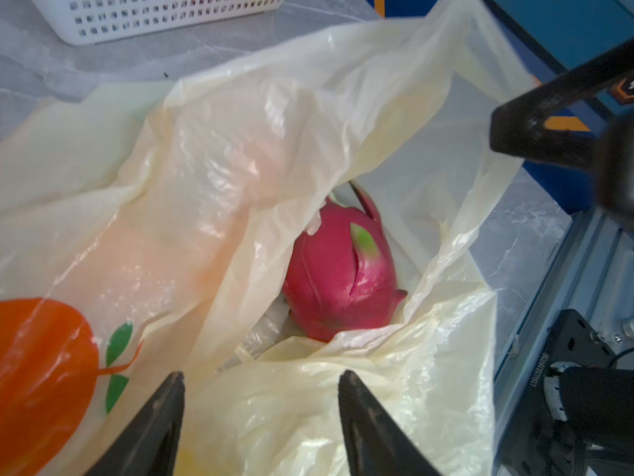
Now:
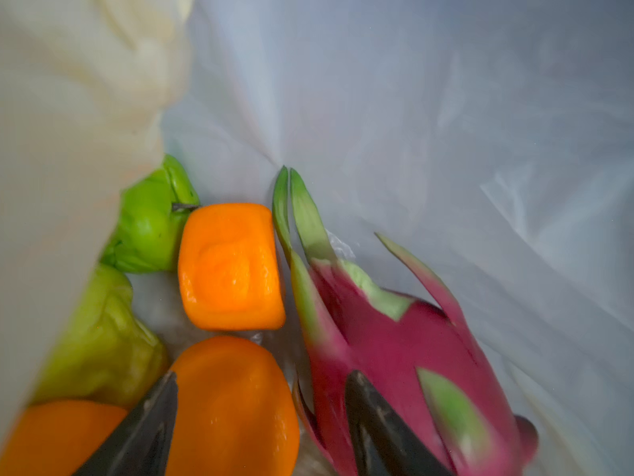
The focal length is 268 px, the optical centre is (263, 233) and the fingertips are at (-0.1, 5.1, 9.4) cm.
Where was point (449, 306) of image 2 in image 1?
[373, 212]
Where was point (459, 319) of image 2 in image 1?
[378, 219]
